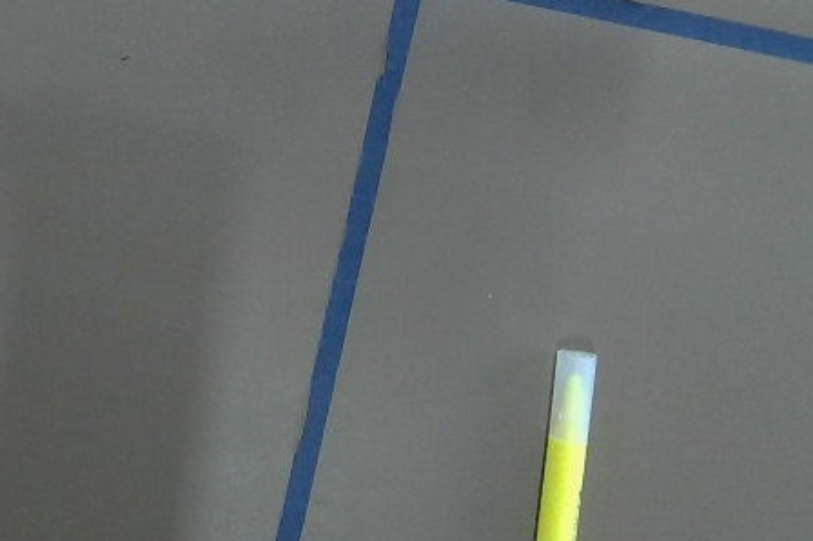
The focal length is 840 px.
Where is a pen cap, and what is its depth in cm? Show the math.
Pixel: (574, 382)
Edges: (568, 442), (577, 350)
Size in pixels = √((577 − 568)² + (442 − 350)²) = 92 px
Actual size ≈ 3.9 cm
Distance = focal length × actual size / size in pixels = 840 × 3.9 / 92 = 35.6 cm
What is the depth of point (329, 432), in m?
0.352
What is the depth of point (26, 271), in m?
0.353
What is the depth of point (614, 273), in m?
0.345
